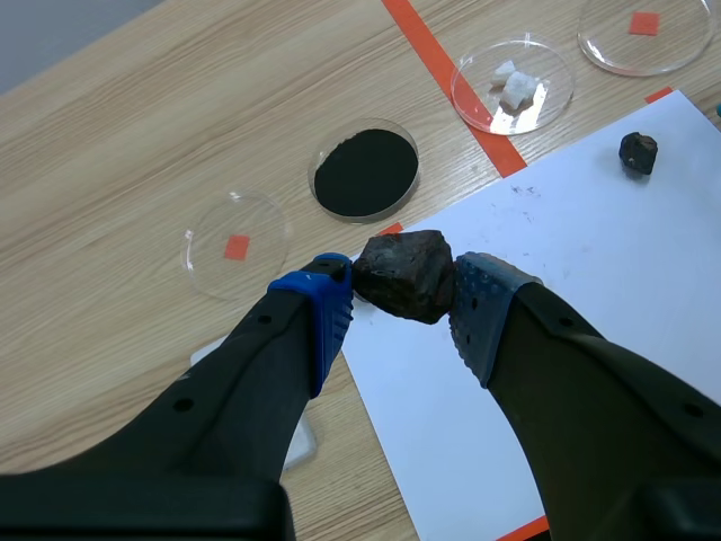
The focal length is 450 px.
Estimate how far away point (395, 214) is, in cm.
33.3
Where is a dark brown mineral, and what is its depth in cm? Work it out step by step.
Position in the image: (403, 269)
Edge pixels: (353, 276), (452, 276)
Size in pixels = 452 - 353 = 99 px
Real size: about 3.2 cm
Distance = focal length * real size / size in pixels = 450 * 3.2 / 99 = 14.5 cm
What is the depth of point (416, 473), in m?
0.271
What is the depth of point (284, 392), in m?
0.105
